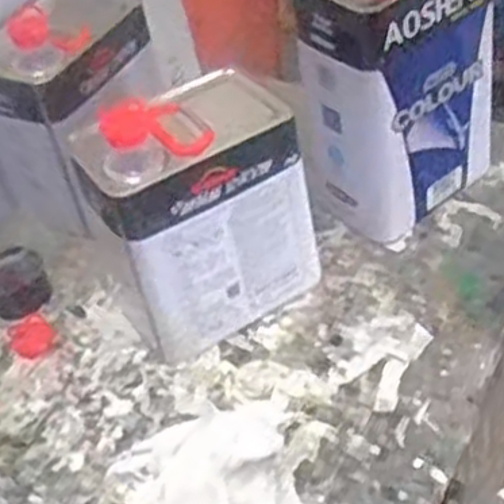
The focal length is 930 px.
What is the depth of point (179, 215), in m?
0.736
